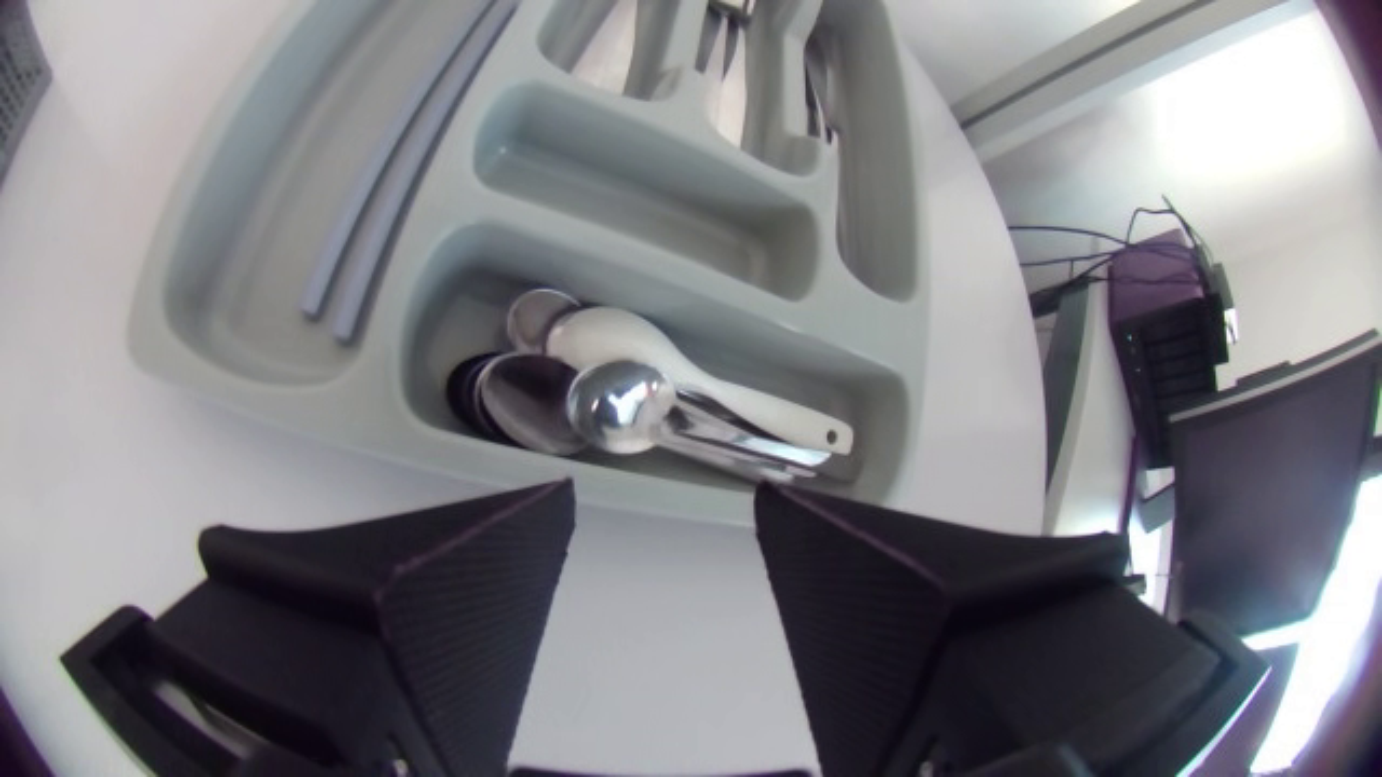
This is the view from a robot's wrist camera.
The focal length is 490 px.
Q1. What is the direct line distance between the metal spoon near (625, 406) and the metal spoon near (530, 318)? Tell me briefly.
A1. 1.6 inches or so.

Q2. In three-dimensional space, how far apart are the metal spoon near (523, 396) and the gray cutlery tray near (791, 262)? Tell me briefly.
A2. The distance is about 4.3 inches.

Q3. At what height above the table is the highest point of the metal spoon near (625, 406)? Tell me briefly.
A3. It reaches 1.0 inches.

